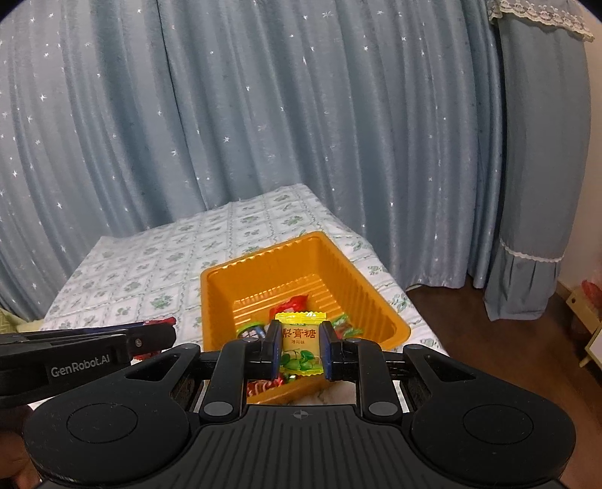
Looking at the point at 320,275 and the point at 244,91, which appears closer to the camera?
the point at 320,275

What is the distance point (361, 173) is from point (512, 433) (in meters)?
1.069

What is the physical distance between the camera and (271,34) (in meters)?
0.666

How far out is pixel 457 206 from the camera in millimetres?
1144

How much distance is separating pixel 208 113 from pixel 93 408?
94.8cm

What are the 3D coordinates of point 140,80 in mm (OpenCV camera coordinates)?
(-490, -554, 633)

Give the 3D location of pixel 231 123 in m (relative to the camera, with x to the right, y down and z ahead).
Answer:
(-0.226, -0.455, 0.841)

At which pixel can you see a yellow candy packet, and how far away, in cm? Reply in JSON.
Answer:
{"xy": [300, 339], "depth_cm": 13.4}

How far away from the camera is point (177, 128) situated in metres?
0.760

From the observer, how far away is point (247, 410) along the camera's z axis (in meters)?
0.058

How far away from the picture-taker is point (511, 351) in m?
0.995

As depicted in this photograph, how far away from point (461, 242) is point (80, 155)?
1.673 meters

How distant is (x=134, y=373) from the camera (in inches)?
2.64

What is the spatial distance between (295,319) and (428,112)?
3.807 ft

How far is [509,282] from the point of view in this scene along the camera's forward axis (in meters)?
1.029

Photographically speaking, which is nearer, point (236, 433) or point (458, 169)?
point (236, 433)

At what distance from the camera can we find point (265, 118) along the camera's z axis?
81.0 centimetres

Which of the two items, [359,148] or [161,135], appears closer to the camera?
[161,135]
